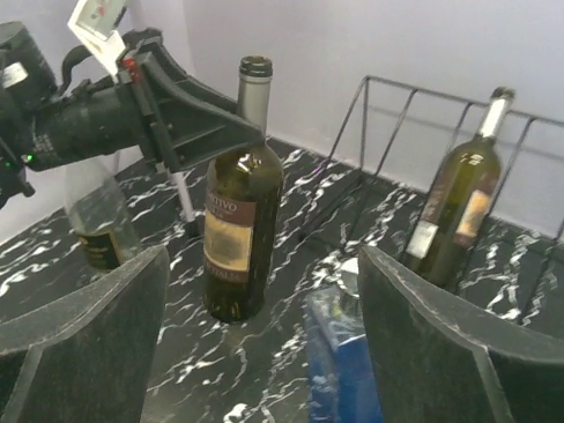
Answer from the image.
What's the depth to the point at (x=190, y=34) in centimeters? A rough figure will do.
By my estimate, the point at (x=190, y=34) is 101 cm from the camera.
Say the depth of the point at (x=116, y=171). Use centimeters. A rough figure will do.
The camera is separated from the point at (x=116, y=171) by 93 cm.
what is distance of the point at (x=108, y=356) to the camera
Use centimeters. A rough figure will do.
The scene depth at the point at (x=108, y=356) is 9 cm.
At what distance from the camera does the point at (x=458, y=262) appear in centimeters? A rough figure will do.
The point at (x=458, y=262) appears at a camera distance of 61 cm.
